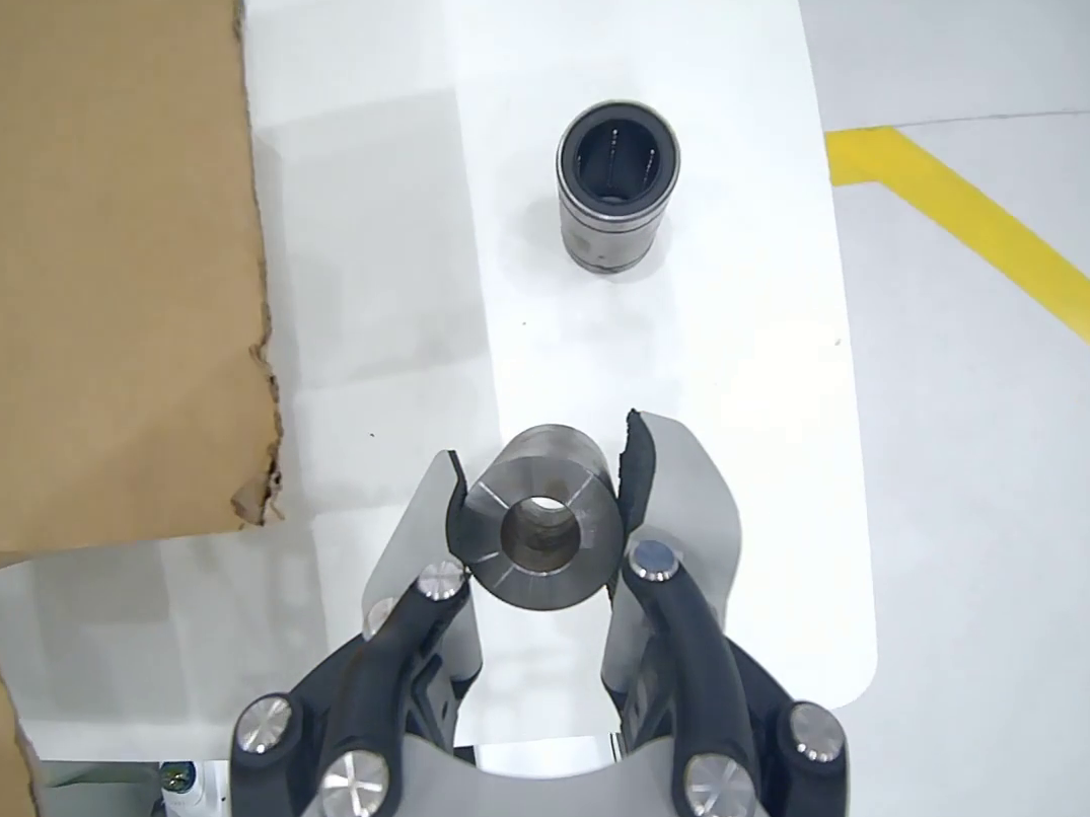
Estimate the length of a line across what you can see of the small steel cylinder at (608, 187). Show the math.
Real size ~ 4.8 cm
Edge pixels: (558, 187), (673, 187)
Size in the image = 673 - 558 = 115 px
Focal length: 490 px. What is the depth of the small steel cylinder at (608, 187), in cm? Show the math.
Depth = focal length * real size / size in the image = 490 * 4.8 / 115 = 20.5 cm
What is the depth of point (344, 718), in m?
0.065
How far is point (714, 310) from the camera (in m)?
0.265
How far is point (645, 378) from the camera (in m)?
0.269
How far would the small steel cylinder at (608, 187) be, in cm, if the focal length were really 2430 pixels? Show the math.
Depth = focal length * real size / size in the image = 2430 * 4.8 / 115 = 101.4 cm
